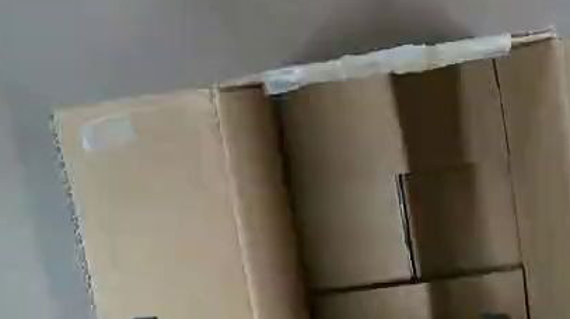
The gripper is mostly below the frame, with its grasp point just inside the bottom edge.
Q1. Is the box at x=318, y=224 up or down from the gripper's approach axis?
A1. Go down.

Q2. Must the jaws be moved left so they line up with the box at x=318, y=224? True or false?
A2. true

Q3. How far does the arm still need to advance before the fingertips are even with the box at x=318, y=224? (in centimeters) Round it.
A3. Estimated 41 centimeters.

